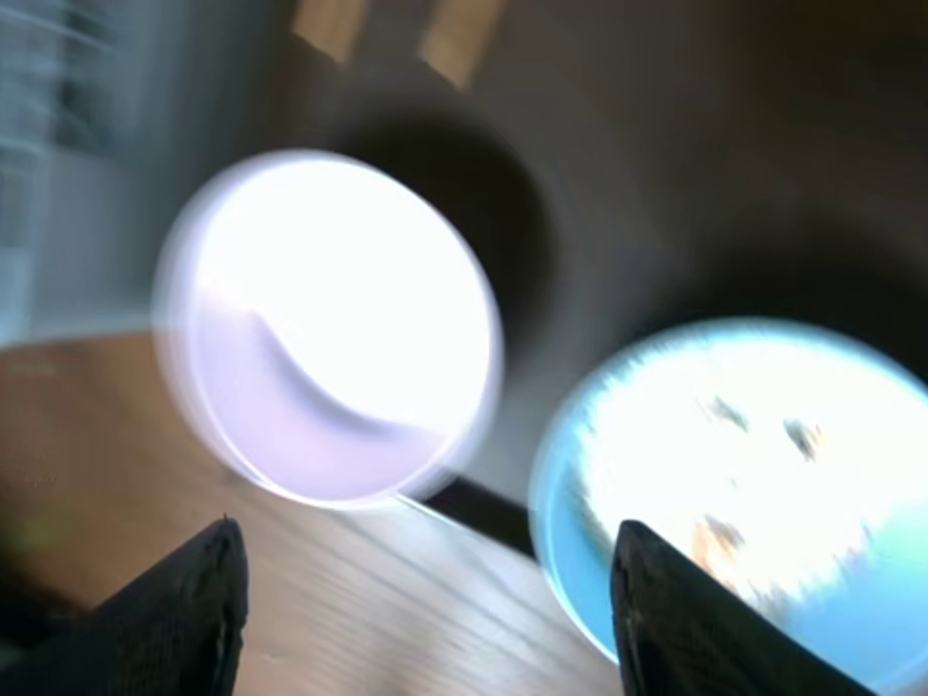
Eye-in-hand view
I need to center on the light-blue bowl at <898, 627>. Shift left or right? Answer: Right
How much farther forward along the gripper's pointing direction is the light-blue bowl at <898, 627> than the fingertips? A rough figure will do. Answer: 7 centimeters
